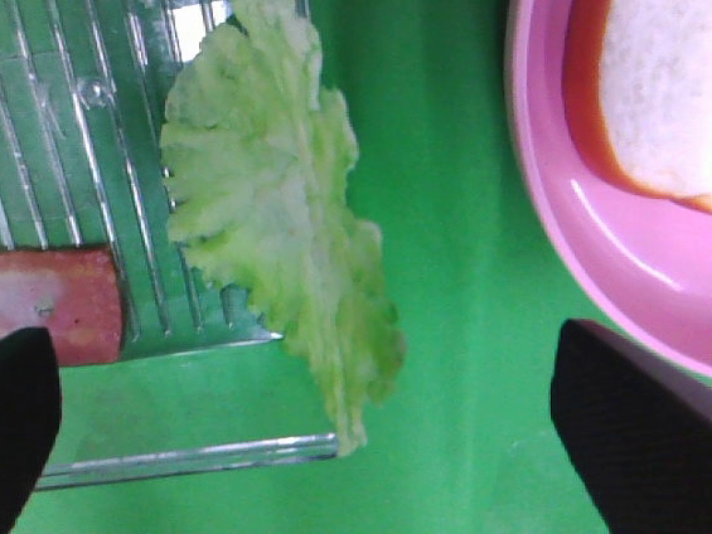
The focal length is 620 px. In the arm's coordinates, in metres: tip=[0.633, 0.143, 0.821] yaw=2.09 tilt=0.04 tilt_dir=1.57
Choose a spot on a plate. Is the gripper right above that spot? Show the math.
Plate: pixel (638, 253)
Spot straight below the gripper: (294, 230)
Gap right in the picture ≈ 0.108 m
Gap up in the picture ≈ -0.011 m
Picture right, in the arm's axes = (cos(yaw), sin(yaw)) = (cos(2.09), sin(2.09)) = (-0.496, 0.868)
Picture up, in the arm's axes = (-sin(yaw), cos(yaw)) = (-0.868, -0.496)
Move = gap right × picture right + gap up × picture up = 0.108 × (-0.496, 0.868) + (-0.011) × (-0.868, -0.496) = (-0.044, 0.099) m
Target = tip + move = (0.633, 0.143) + (-0.044, 0.099) = (0.589, 0.242) m
Distance to move = √((-0.044)² + 0.099²) = 0.108 m
Lined up (within 0.02 m)? 0.108 ≥ 0.02, so no
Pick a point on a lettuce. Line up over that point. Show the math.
Lettuce: pixel (260, 142)
Spot straight below the gripper: (294, 230)
Gap right in the picture ≈ -0.010 m
Gap up in the picture ≈ 0.025 m
Picture right, in the arm's axes = (cos(yaw), sin(yaw)) = (cos(2.09), sin(2.09)) = (-0.496, 0.868)
Picture up, in the arm's axes = (-sin(yaw), cos(yaw)) = (-0.868, -0.496)
Move = gap right × picture right + gap up × picture up = -0.010 × (-0.496, 0.868) + 0.025 × (-0.868, -0.496) = (-0.017, -0.021) m
Target = tip + move = (0.633, 0.143) + (-0.017, -0.021) = (0.616, 0.122) m
Distance to move = √((-0.017)² + (-0.021)²) = 0.027 m
Already lined up (within 0.02 m)? 0.027 ≥ 0.02, so no
